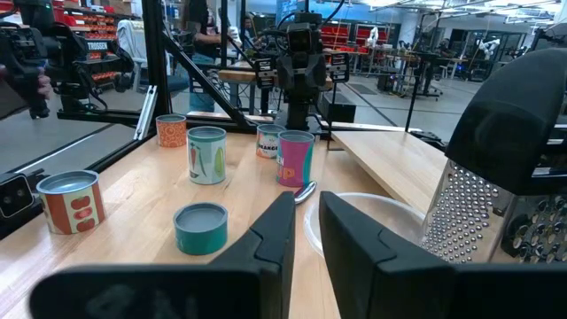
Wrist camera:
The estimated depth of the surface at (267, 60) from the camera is 56.5 cm.
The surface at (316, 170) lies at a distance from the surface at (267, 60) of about 23.8 cm.
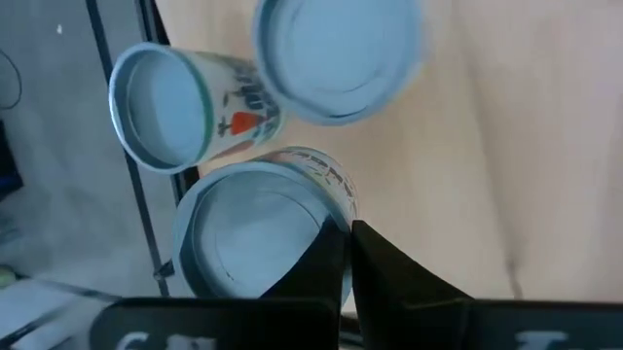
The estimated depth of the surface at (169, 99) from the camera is 16.2 cm.
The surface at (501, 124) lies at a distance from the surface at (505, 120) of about 0.4 cm.
